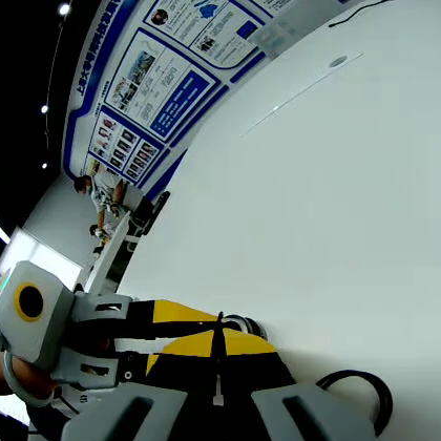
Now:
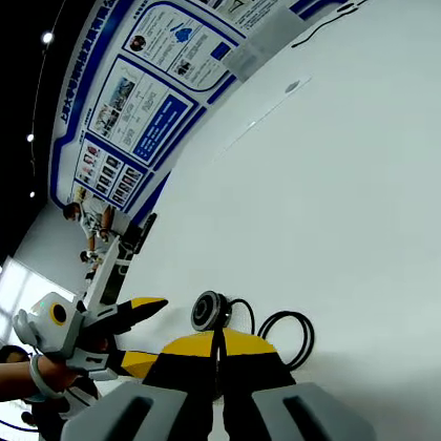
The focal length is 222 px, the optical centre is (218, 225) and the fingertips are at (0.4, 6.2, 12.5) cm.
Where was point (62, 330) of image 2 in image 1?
[36, 328]
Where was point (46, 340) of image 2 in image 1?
[12, 344]
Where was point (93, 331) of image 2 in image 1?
[87, 328]
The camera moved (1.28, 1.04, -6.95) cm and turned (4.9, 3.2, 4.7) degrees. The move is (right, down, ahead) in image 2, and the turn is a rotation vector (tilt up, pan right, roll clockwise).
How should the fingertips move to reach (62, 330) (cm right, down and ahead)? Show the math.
In image 1: (36, 328)
Lens distortion: too large to triangulate
Depth by eye ≈ 18.8 cm
Right of the camera ≈ -18.0 cm
Down from the camera ≈ 12.0 cm
From the fingertips = (right, down, depth) − fingertips = (-18.0, 12.0, 18.8) − (0.4, 6.2, 12.5) = (-18.4, 5.8, 6.3) cm
If I closed now, would that point be between the fingertips? no
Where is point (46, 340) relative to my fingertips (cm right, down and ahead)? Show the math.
In image 1: (12, 344)
Lens distortion: too large to triangulate
Depth by eye ≈ 16.9 cm
Right of the camera ≈ -19.4 cm
Down from the camera ≈ 13.0 cm
From the fingertips = (right, down, depth) − fingertips = (-19.4, 13.0, 16.9) − (0.4, 6.2, 12.5) = (-19.8, 6.8, 4.4) cm
If I closed now, would that point be between the fingertips? no
